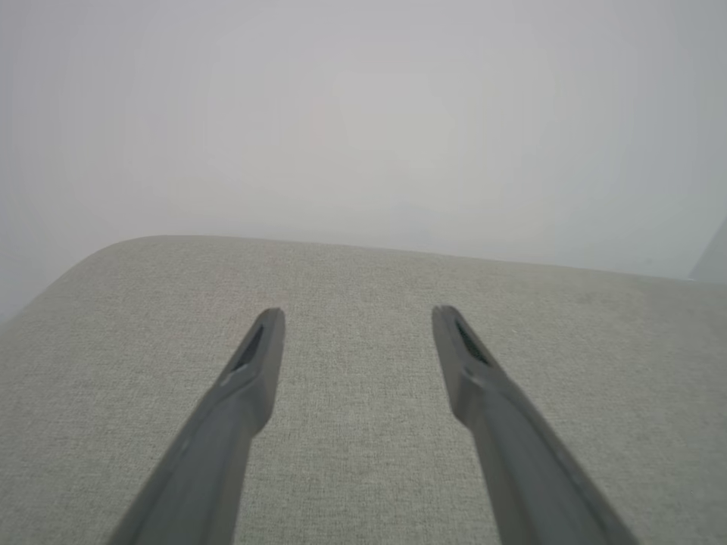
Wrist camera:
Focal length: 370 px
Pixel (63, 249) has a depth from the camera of 634 mm.
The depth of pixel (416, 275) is 427 mm.
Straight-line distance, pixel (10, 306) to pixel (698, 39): 1279 mm.
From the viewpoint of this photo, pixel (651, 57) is 551 mm away.
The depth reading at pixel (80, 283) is 374 mm.
